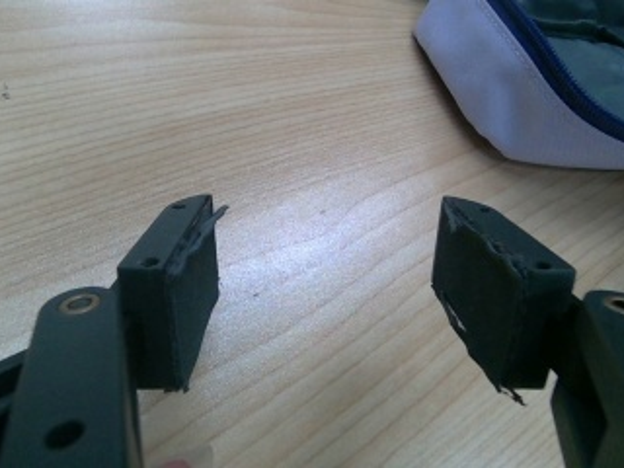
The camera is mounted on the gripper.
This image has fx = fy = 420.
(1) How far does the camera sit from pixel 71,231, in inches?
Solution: 4.7 inches
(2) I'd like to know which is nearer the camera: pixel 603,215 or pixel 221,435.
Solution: Pixel 221,435
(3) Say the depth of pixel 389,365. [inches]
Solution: 5.1 inches
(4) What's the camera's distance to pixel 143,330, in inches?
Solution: 2.8 inches
